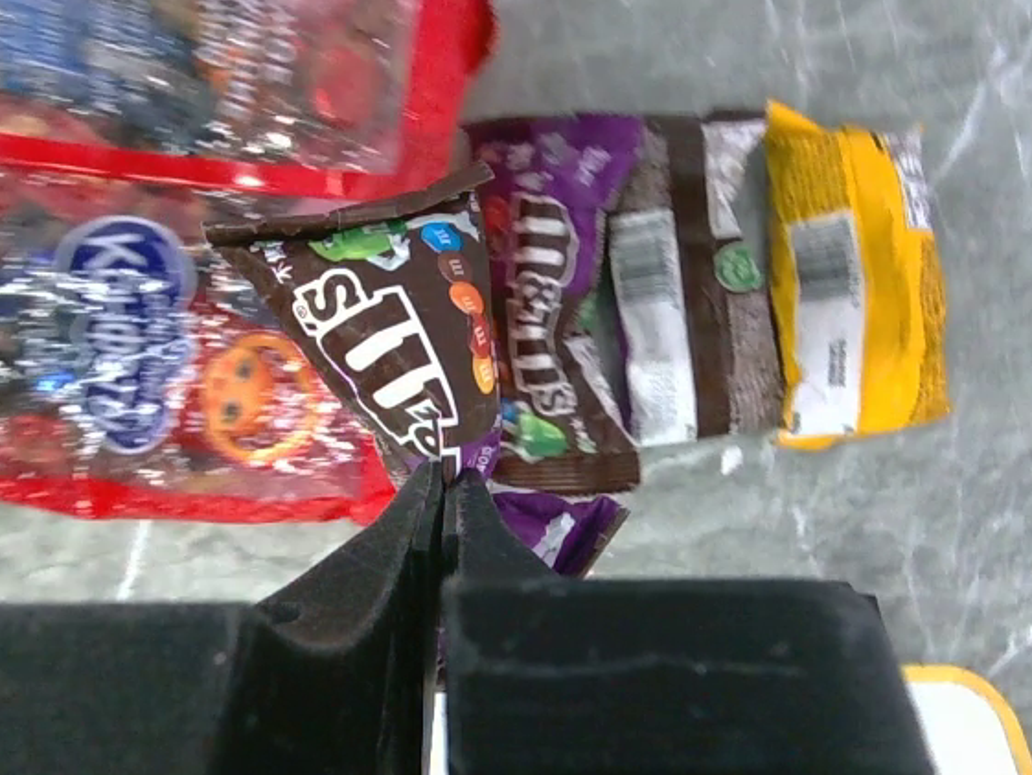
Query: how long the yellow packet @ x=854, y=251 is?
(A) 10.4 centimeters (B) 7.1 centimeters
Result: A
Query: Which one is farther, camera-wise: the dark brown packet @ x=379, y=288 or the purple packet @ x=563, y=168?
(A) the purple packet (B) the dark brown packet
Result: A
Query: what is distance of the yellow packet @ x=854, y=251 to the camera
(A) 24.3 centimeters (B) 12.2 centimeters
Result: A
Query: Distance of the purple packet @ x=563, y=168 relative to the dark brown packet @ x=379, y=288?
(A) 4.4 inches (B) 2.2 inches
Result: A
